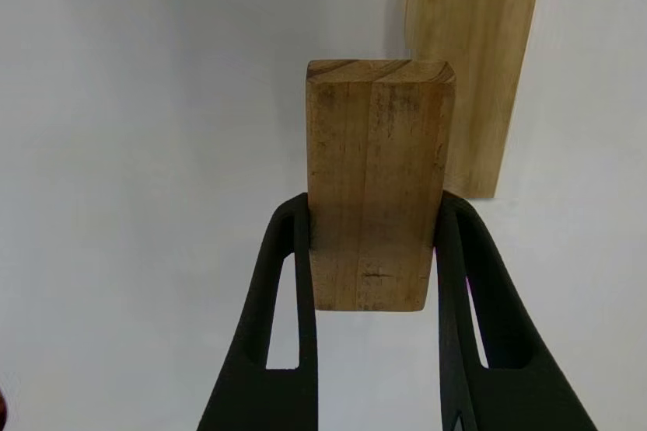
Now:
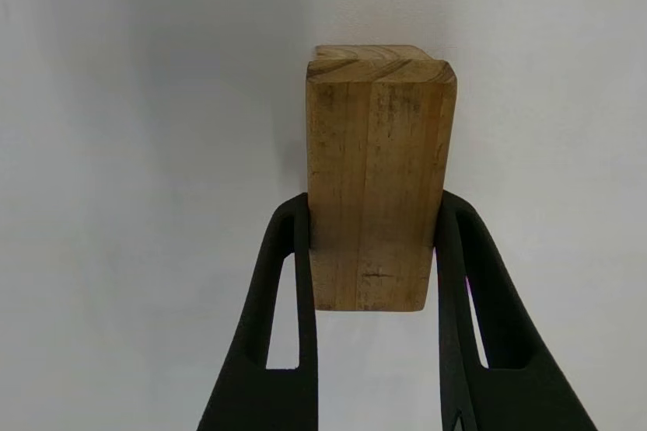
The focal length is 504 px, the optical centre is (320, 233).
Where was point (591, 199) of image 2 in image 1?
[640, 146]
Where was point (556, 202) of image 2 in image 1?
[605, 148]
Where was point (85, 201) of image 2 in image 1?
[157, 133]
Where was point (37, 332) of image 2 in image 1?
[107, 258]
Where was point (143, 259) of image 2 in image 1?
[207, 191]
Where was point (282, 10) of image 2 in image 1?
out of view
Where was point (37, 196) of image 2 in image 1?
[114, 127]
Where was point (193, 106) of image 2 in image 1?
[262, 42]
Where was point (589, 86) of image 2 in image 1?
out of view
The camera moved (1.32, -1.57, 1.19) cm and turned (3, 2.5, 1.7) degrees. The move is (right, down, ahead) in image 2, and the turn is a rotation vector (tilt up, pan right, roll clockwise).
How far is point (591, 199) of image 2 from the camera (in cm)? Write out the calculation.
Match in image 1: (640, 146)
Lens distortion: small
Corrected for the turn = (640, 146) rotated by (-3, -2.5, -1.7) degrees = (605, 166)
Disparity in y = 166 - 199 = -33 px
Pixels from centre = 166 - 233 = -67 px
Depth = (focal length · move down - pixels from centre · move ahead) / disparity = (504 · (-1.57) - (-67) · 1.19) / (-33) = (-791.28 - (-79.73)) / (-33) = -711.55 / (-33) = 21.6 cm
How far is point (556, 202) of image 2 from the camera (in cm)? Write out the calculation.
Match in image 1: (605, 148)
Lens distortion: small
Corrected for the turn = (605, 148) rotated by (-3, -2.5, -1.7) degrees = (572, 169)
Disparity in y = 169 - 202 = -33 px
Pixels from centre = 169 - 233 = -64 px
Depth = (focal length · move down - pixels from centre · move ahead) / disparity = (504 · (-1.57) - (-64) · 1.19) / (-33) = (-791.28 - (-76.16)) / (-33) = -715.12 / (-33) = 21.7 cm
